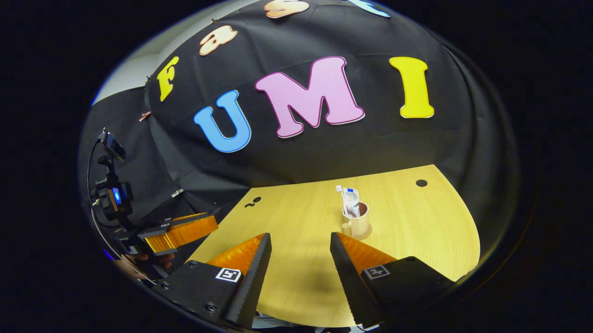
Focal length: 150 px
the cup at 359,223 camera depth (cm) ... 38
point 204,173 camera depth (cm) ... 89
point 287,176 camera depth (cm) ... 79
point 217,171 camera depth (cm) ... 85
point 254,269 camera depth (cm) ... 8
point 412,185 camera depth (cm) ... 47
